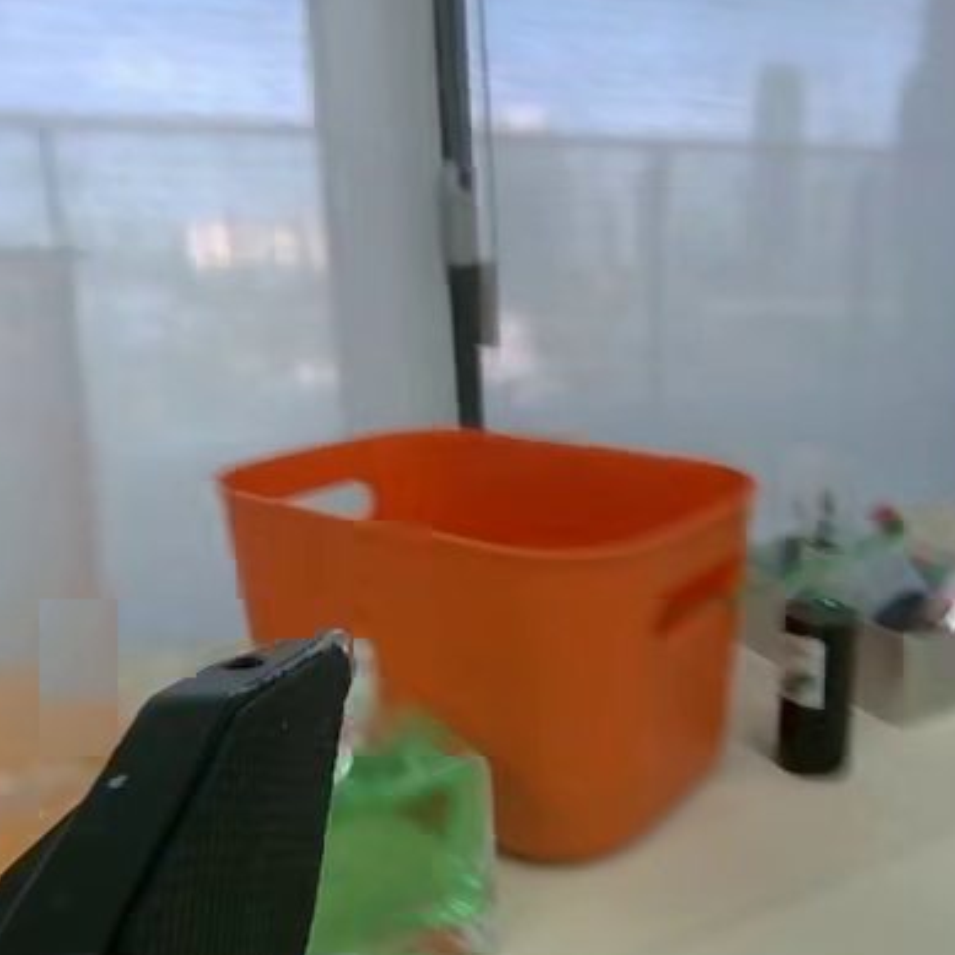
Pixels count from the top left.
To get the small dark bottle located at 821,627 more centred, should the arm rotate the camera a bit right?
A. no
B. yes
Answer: B
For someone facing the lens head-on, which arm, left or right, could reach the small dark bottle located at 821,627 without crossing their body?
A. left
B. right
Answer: A
